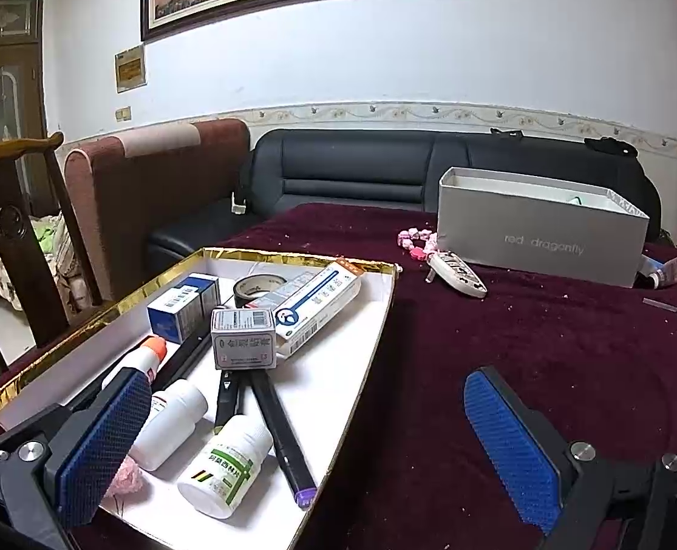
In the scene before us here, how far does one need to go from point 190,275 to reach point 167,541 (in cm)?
26.7

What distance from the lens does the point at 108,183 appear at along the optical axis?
107.4cm

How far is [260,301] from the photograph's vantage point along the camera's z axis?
333 millimetres

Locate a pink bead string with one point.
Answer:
[415,239]

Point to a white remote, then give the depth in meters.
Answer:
[458,274], 0.395 meters

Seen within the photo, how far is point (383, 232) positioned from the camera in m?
0.580

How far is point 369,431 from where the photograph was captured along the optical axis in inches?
9.07

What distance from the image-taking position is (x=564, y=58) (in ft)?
3.951

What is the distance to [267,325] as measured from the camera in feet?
0.846

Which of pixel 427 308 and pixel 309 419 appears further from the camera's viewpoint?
pixel 427 308

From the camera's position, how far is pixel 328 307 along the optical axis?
33.3cm

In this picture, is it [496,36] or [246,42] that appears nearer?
[496,36]

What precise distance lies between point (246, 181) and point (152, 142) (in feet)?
1.600

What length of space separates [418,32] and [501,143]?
609 mm

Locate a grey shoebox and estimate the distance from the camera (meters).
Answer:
(542, 236), 0.409 meters

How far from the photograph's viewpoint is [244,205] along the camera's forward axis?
1586mm

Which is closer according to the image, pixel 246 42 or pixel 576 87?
pixel 576 87

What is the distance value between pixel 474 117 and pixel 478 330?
4.663 feet

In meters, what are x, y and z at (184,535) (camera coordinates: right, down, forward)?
(-0.077, 0.139, 0.150)

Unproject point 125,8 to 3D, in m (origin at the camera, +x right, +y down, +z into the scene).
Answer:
(-1.337, -1.739, 1.678)
